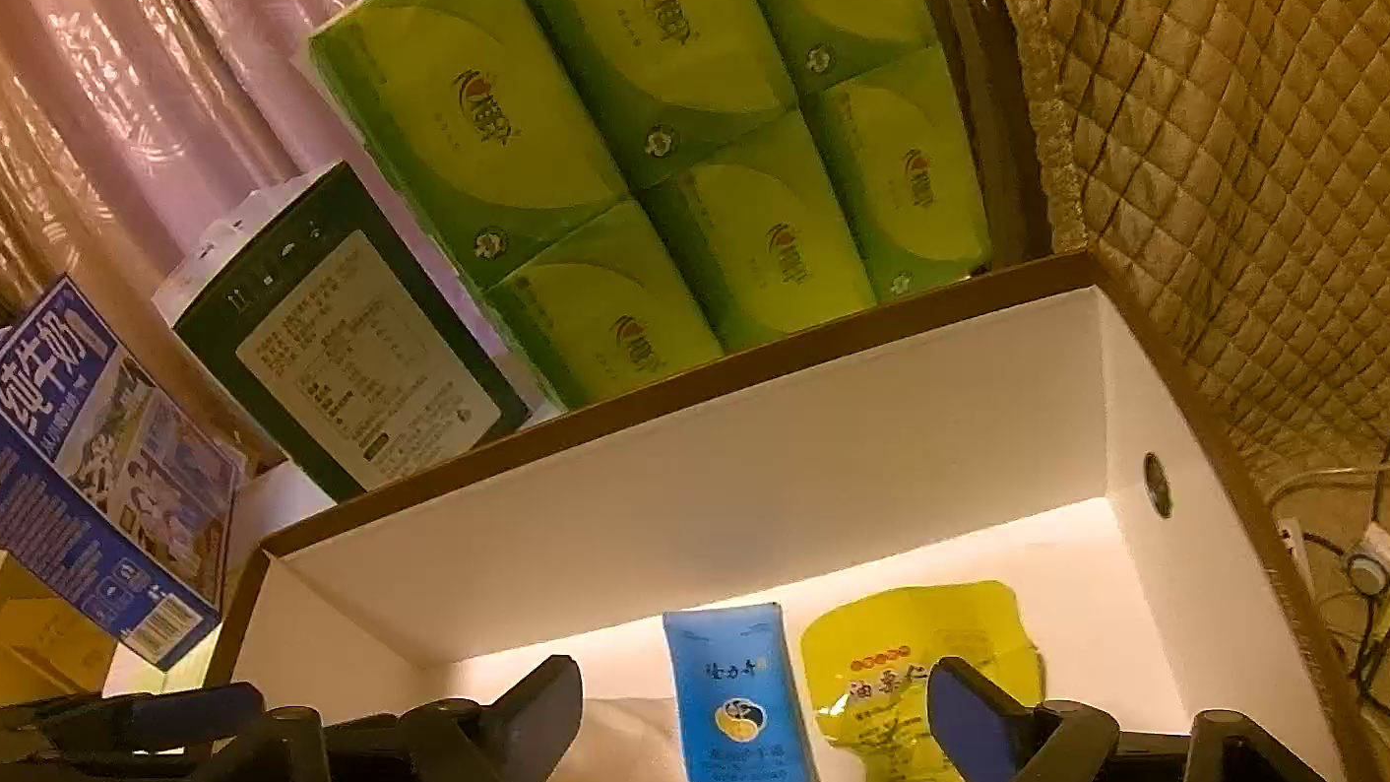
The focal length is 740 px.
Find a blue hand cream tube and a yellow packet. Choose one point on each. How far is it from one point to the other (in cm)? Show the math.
Blue hand cream tube: pixel (743, 739), depth ≈ 25.1 cm
Yellow packet: pixel (868, 654), depth ≈ 24.2 cm
Difference across the image ≈ 5.3 cm
Depth difference = 25.1 - 24.2 = 0.9 cm
Straight-line distance = √(difference across the image² + depth difference²) = √(5.3² + 0.9²) = 5.4 cm
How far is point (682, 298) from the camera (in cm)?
32.9
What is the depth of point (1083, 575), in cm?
25.3
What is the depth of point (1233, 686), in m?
0.16
